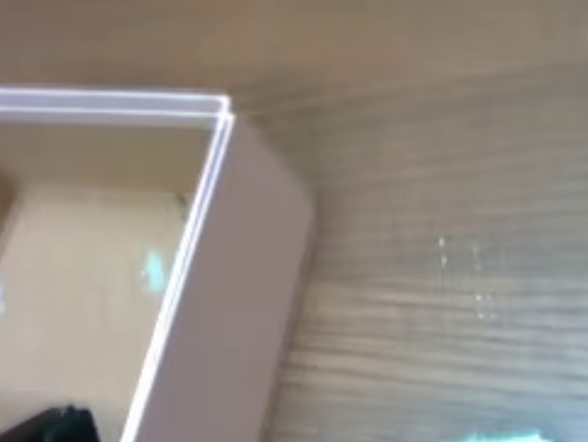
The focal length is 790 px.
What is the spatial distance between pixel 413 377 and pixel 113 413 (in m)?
0.147

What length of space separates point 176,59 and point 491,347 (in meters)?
0.260

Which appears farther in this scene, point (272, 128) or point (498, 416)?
point (272, 128)

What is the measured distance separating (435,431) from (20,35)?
0.375 meters

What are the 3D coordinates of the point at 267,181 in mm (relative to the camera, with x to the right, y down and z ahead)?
(-10, -17, 354)

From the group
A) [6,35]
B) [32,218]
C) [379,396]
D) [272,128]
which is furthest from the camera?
[6,35]

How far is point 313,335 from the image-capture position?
0.387m

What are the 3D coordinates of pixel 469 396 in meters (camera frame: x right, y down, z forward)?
(0.077, 0.077, 0.345)

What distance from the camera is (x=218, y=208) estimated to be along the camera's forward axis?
12.54 inches

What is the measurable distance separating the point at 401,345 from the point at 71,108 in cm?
17.9

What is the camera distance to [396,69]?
0.426 m

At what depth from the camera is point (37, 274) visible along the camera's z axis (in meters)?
0.462

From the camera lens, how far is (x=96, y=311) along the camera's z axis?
437 millimetres

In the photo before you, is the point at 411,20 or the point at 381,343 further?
the point at 411,20

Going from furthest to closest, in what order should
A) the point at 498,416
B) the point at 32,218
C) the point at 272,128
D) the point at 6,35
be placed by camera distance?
the point at 6,35 > the point at 32,218 > the point at 272,128 > the point at 498,416

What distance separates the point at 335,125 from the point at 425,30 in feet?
0.241

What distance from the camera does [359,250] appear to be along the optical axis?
0.394 metres

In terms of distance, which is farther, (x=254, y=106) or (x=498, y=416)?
(x=254, y=106)

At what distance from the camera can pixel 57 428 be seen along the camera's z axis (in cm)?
9.7

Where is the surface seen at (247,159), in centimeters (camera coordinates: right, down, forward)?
(-1.7, -2.5, 33.6)

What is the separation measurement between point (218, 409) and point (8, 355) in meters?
0.161

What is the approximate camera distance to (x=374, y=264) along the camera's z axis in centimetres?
38.8

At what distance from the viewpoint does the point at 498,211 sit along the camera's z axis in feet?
1.221
